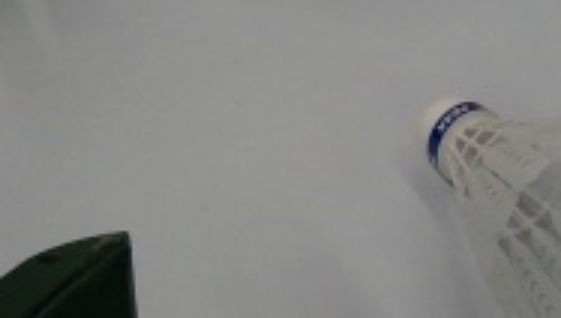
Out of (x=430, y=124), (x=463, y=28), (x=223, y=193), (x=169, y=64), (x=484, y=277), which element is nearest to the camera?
(x=484, y=277)

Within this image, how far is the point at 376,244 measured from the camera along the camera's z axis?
206 millimetres

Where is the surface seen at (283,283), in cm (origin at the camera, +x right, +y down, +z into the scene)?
(0.2, 3.9, 20.4)

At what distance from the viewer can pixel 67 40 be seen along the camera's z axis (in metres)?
0.313

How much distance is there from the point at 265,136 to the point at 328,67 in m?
0.041

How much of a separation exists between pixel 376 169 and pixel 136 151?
3.64 inches

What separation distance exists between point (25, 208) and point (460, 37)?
6.95 inches

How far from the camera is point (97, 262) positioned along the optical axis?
86mm

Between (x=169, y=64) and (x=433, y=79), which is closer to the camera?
(x=433, y=79)

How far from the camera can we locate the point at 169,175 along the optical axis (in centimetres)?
24.6

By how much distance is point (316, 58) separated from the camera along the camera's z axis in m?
0.270

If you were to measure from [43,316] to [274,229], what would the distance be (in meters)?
0.148

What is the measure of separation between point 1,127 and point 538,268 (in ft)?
0.709

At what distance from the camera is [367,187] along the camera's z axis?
221mm

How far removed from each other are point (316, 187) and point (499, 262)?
0.228 ft

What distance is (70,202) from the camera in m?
0.249

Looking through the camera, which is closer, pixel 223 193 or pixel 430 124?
pixel 430 124

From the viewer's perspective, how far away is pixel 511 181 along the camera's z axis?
0.150m

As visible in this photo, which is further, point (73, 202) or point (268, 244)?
point (73, 202)

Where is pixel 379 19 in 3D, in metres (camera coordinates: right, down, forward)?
(0.043, -0.059, 0.277)

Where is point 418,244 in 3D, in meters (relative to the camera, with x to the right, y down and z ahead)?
(0.044, 0.027, 0.202)

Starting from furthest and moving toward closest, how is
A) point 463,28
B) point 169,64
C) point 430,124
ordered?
point 169,64 > point 463,28 > point 430,124

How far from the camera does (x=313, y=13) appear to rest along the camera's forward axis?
0.289 meters
